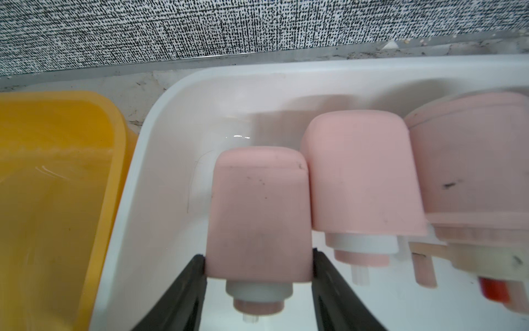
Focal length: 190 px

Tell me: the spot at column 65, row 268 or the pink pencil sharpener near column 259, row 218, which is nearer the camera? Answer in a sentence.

That would be the pink pencil sharpener near column 259, row 218.

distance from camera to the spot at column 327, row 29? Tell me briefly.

Roughly 22.2 centimeters from the viewpoint.

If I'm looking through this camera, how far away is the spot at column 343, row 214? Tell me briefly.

8.9 centimeters, roughly.

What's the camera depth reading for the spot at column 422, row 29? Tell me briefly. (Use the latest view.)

22.0 centimeters, roughly.

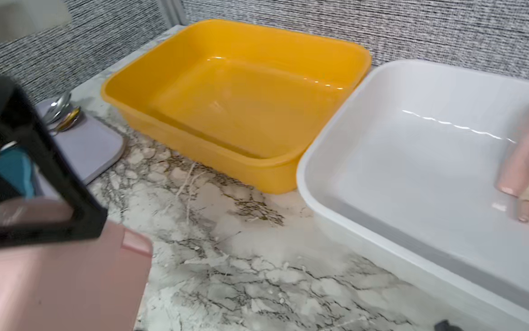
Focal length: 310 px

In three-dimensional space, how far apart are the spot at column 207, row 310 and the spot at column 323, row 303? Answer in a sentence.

My estimate is 11.2 centimeters.

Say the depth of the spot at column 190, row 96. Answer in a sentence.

The depth is 56.0 centimeters.

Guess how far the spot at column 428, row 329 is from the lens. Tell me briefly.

Close to 23.9 centimeters.

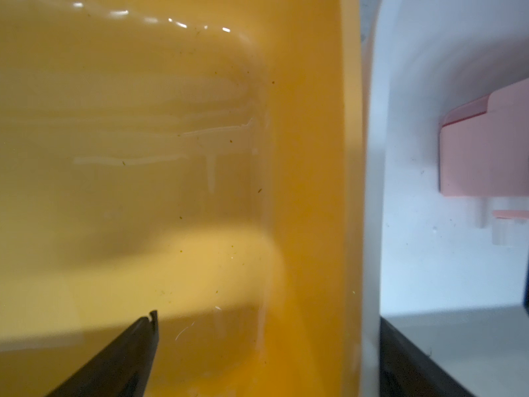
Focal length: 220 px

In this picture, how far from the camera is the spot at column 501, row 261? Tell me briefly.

About 18.3 centimeters.

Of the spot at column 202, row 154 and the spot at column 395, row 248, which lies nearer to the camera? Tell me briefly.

Looks like the spot at column 202, row 154.

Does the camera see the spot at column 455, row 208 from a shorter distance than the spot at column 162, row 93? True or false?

False

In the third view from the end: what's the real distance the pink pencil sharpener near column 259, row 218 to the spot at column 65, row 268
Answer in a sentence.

They're about 21.9 centimeters apart.

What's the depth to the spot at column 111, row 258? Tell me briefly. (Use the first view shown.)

Roughly 10.3 centimeters.

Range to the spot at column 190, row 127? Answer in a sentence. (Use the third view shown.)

It's about 13.1 centimeters away.

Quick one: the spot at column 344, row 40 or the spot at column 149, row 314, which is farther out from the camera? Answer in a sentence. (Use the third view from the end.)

The spot at column 344, row 40 lies farther out.

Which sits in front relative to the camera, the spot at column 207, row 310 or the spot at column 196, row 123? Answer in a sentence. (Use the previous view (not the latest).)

The nearer one is the spot at column 207, row 310.

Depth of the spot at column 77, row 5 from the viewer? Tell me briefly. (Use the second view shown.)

Looks like 67.9 centimeters.

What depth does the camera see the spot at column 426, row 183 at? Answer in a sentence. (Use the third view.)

It's 16.3 centimeters away.

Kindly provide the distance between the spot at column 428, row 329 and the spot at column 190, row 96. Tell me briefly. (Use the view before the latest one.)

About 48.2 centimeters.

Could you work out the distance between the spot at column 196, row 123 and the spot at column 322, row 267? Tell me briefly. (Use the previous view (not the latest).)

Just about 30.8 centimeters.

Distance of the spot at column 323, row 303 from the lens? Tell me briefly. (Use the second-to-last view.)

Estimated at 27.5 centimeters.

